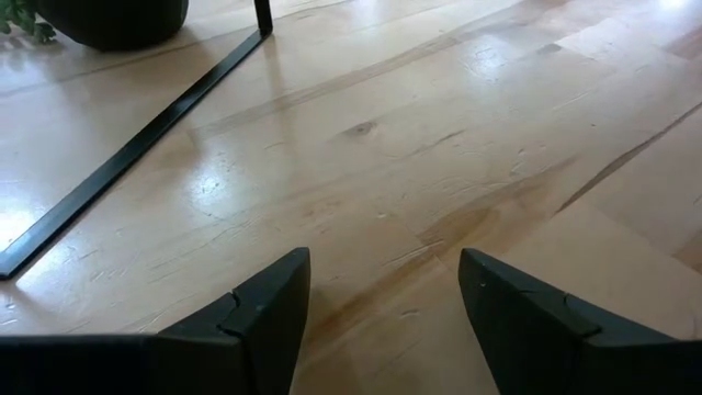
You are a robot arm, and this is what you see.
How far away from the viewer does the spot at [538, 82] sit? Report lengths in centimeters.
Roughly 19.4 cm.
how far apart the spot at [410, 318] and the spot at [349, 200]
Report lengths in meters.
Roughly 0.051 m.
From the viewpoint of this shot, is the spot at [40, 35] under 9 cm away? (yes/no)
No.
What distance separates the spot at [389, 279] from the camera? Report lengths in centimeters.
Roughly 11.3 cm.
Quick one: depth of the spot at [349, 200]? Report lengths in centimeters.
Roughly 13.6 cm.
